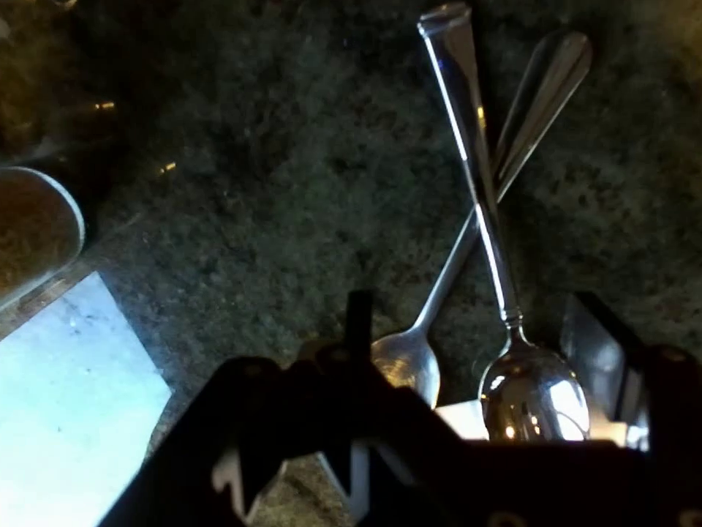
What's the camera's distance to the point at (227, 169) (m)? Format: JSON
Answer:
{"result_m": 0.203}
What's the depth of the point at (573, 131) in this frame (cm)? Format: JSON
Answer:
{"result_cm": 18.7}
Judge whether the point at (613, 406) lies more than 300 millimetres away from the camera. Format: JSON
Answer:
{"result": false}
